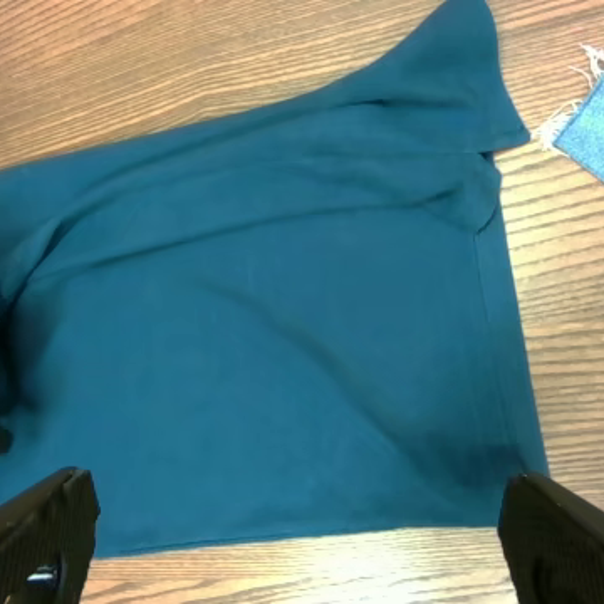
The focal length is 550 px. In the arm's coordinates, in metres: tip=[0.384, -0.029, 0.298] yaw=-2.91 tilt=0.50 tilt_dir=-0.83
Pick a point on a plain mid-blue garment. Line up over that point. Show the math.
Plain mid-blue garment: at (237, 270)
Going straight down, the gripper lands at: (407, 350)
Offset right in the image ≈ -0.132 m
Offset up in the image ≈ 0.058 m
Image right, in the arm's axes = (cos(yaw), sin(yaw)) = (cos(-2.91), sin(-2.91)) = (-0.973, -0.230)
Image up, in the arm's axes = (-sin(yaw), cos(yaw)) = (0.230, -0.973)
Move = offset right * image right + offset up * image up = -0.132 * (-0.973, -0.230) + 0.058 * (0.230, -0.973) = (0.142, -0.026) m
New position = tip + move = (0.384, -0.029) + (0.142, -0.026) = (0.526, -0.055) m
Distance to move = sqrt(0.142^2 + (-0.026)^2) = 0.144 m
Lined up before moving (within 0.02 m)? 0.144 >= 0.02, so no
